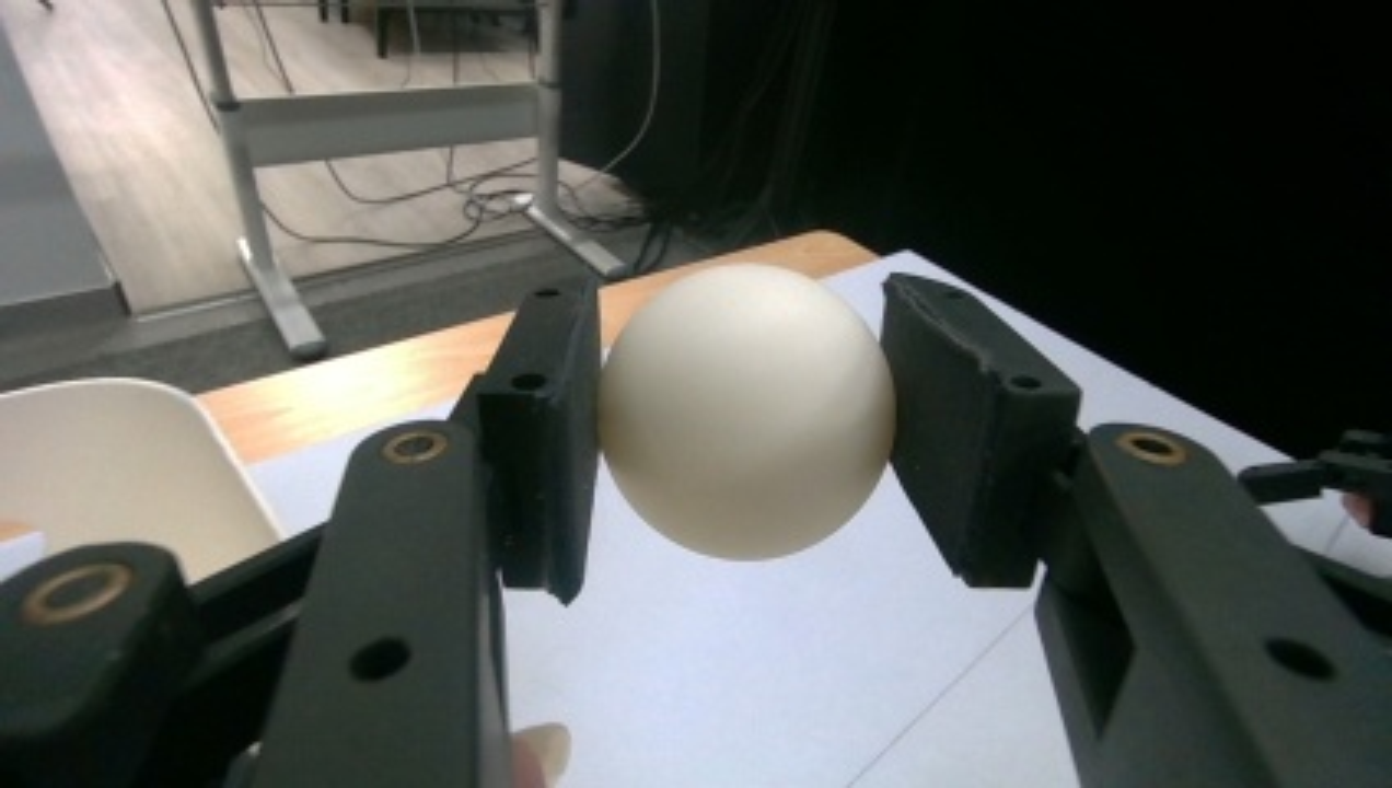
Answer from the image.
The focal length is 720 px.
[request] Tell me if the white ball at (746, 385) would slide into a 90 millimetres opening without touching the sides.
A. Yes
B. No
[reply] A
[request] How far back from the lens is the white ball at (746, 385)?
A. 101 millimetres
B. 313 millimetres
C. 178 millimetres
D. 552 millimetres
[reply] A
